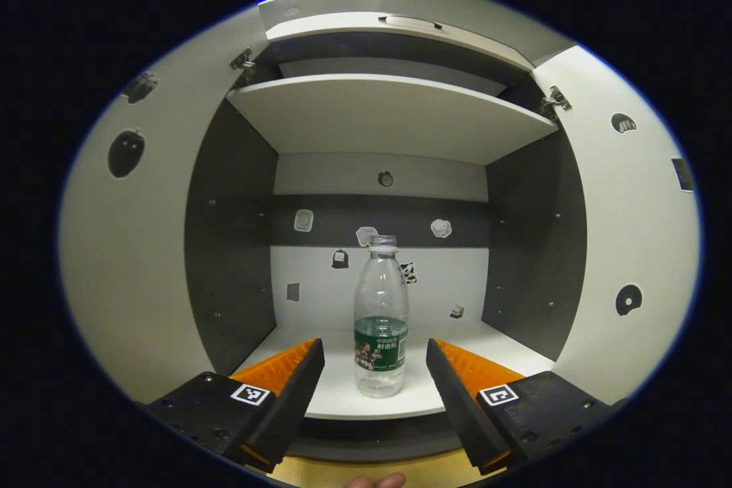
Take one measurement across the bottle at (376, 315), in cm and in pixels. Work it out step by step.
True size ≈ 5.5 cm
Endpoints: (354, 315), (407, 317)
Size in the image = √((407 - 354)² + (317 - 315)²) = 53 px
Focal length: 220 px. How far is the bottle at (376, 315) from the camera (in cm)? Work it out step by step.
Depth = focal length · true size / size in the image = 220 · 5.5 / 53 = 22.8 cm
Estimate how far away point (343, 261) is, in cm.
42.3
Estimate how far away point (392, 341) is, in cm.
20.1
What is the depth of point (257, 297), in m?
0.342
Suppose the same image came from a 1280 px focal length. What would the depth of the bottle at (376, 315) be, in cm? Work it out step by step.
Depth = focal length · true size / size in the image = 1280 · 5.5 / 53 = 132.8 cm
